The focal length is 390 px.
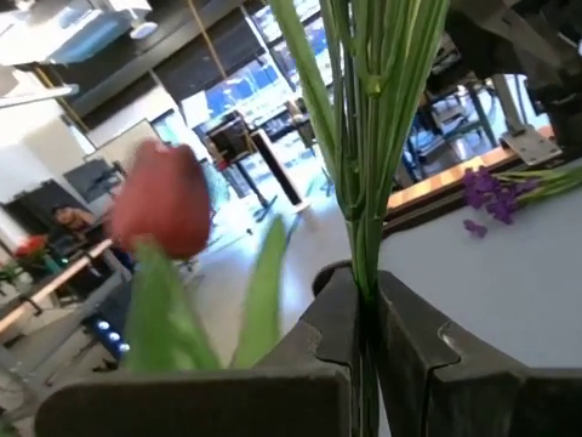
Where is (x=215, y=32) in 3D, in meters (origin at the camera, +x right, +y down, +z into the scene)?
(-0.876, -2.180, 4.703)

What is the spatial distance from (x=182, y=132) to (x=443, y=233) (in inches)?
191.95

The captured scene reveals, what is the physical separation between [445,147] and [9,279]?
373.2 cm

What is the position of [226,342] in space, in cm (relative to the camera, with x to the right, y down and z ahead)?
(-42.1, 81.9, 262.6)

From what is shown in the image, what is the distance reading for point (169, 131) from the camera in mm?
5083

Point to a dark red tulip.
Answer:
[163,199]

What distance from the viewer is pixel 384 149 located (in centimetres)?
8.9

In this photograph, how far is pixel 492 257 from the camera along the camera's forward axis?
482 mm

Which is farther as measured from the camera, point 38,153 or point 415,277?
point 38,153

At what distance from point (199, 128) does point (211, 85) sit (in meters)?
0.532

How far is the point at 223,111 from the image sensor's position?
477.3 centimetres

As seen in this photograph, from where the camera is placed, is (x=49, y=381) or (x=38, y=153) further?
(x=38, y=153)

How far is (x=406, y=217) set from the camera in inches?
27.00

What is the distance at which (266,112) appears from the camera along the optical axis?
470.5 centimetres

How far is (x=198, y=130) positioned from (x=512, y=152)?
4.554m

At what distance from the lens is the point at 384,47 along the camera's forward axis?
0.270 ft

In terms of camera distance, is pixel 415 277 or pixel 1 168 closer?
pixel 415 277

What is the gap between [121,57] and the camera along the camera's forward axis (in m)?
4.903
